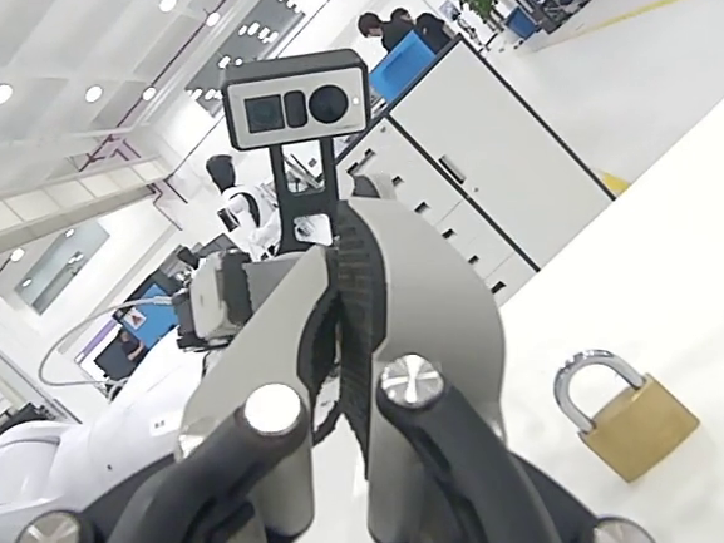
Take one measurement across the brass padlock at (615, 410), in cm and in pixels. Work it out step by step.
Real size ≈ 4.5 cm
Opposite edges: (585, 443), (649, 376)
Size in the image = √((649 − 585)² + (443 − 376)²) = 93 px
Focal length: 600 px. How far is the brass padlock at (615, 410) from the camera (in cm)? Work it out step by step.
Depth = focal length × real size ÷ size in the image = 600 × 4.5 ÷ 93 = 29.0 cm
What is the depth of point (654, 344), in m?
0.355
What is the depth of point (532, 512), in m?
0.076
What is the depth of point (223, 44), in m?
6.669
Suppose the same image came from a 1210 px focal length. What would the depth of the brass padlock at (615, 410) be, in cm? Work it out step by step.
Depth = focal length × real size ÷ size in the image = 1210 × 4.5 ÷ 93 = 58.5 cm
